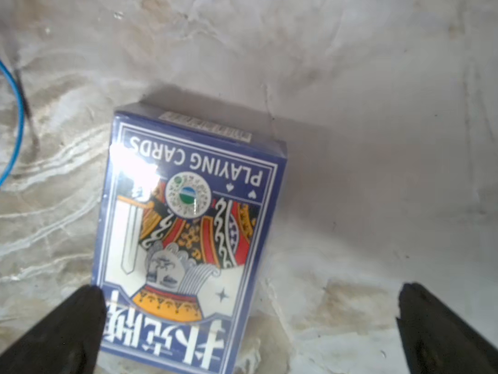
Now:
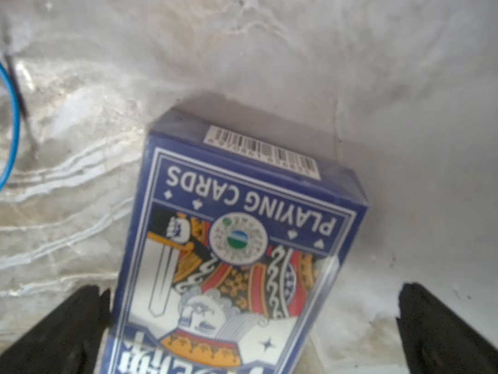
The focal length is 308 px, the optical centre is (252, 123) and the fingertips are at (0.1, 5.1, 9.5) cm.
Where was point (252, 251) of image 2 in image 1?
[200, 205]
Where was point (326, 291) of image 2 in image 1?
[263, 237]
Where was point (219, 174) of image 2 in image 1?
[169, 140]
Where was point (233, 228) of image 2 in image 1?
[183, 185]
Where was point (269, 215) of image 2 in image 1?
[210, 172]
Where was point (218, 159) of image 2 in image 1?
[167, 128]
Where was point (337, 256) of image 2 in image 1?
[268, 204]
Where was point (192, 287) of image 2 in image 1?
[155, 242]
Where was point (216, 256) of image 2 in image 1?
[172, 212]
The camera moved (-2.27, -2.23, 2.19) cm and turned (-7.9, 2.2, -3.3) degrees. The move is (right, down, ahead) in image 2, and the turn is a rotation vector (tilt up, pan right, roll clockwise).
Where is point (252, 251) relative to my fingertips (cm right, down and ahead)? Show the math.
In image 1: (200, 205)
Lens distortion: small
Corrected for the turn = (200, 205) rotated by (7.9, -2.2, 3.3) degrees = (186, 158)
Disparity in y = 158 - 251 = -93 px
Pixels from centre = 158 - 123 = 35 px
Depth = (focal length * move down - pixels from centre * move ahead) / disparity = (308 * (-2.23) - 35 * 2.19) / (-93) = (-686.84 - 76.65) / (-93) = -763.49 / (-93) = 8.2 cm
Right of the camera ≈ 0.0 cm
Down from the camera ≈ 3.2 cm
Offset = (right, down, depth) - fingertips = (0.0, 3.2, 8.2) - (0.1, 5.1, 9.5) = (-0.1, -1.9, -1.3) cm
If I closed now, would that point be between the fingertips? no
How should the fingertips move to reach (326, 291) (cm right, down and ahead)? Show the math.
In image 1: (263, 237)
Lens distortion: small
Corrected for the turn = (263, 237) rotated by (7.9, -2.2, 3.3) degrees = (246, 191)
Disparity in y = 191 - 291 = -100 px
Pixels from centre = 191 - 123 = 68 px
Depth = (focal length * move down - pixels from centre * move ahead) / disparity = (308 * (-2.23) - 68 * 2.19) / (-100) = (-686.84 - 148.92) / (-100) = -835.76 / (-100) = 8.4 cm
Right of the camera ≈ 2.0 cm
Down from the camera ≈ 4.2 cm
Offset = (right, down, depth) - fingertips = (2.0, 4.2, 8.4) - (0.1, 5.1, 9.5) = (1.9, -0.9, -1.1) cm
If I closed now, would that point be between the fingertips? maybe
